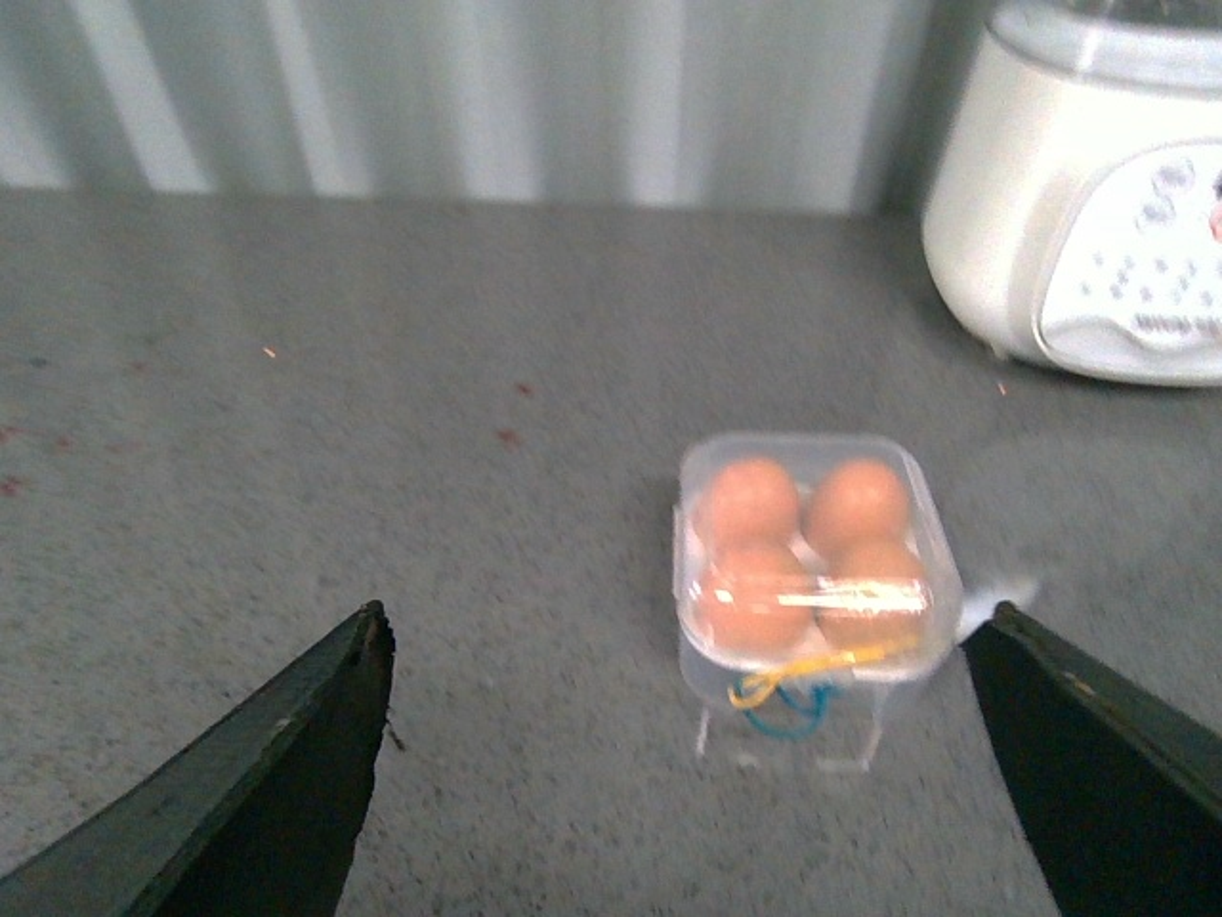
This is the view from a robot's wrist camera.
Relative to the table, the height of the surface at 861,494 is 5.9 cm.
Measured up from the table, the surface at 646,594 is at 0.0 cm.
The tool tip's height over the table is 17.4 cm.
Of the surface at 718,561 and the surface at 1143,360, the surface at 1143,360 is lower.
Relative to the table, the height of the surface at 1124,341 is 4.4 cm.
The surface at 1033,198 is 11.1 cm above the table.
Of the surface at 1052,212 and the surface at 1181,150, the surface at 1181,150 is higher.
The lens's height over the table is 25.5 cm.
